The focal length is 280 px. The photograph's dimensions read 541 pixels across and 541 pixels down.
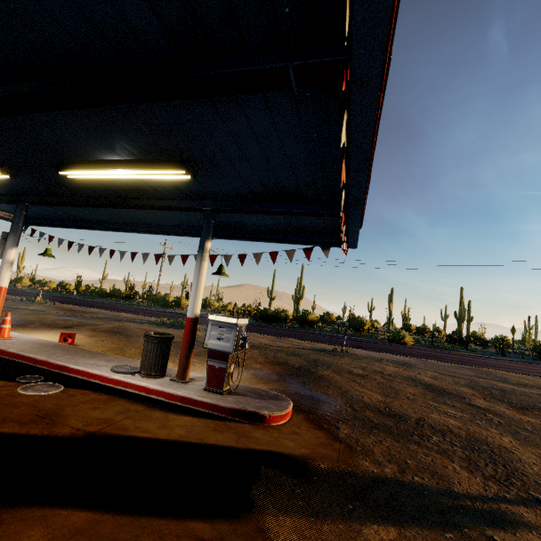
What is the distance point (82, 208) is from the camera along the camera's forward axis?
891cm

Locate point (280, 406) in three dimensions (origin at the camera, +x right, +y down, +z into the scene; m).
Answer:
(0.19, 2.61, 5.49)

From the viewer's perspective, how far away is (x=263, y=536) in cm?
260

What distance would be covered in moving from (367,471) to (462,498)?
111 centimetres

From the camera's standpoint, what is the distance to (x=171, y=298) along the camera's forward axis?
1391 inches

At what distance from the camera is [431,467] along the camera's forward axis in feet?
14.0

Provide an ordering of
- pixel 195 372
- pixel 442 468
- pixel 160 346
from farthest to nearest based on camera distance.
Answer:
pixel 195 372
pixel 160 346
pixel 442 468

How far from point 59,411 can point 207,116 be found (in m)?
4.90

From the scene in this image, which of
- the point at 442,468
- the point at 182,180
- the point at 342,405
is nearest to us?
the point at 442,468

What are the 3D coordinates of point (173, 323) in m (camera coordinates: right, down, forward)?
(-5.35, 2.92, 15.62)

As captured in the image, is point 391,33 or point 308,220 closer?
point 391,33

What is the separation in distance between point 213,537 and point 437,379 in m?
10.0

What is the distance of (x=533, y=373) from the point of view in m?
14.0

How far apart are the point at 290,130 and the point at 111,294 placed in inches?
1495

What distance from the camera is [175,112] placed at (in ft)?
11.8

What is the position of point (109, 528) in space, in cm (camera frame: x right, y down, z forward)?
(-137, 219, 240)

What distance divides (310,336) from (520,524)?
15.9m

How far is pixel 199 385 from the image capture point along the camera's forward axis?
6.03 meters

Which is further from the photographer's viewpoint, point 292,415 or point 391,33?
point 292,415

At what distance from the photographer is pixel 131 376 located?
234 inches

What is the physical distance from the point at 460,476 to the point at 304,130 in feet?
17.2

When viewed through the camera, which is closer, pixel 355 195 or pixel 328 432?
pixel 355 195

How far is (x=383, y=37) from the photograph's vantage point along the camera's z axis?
2014 mm
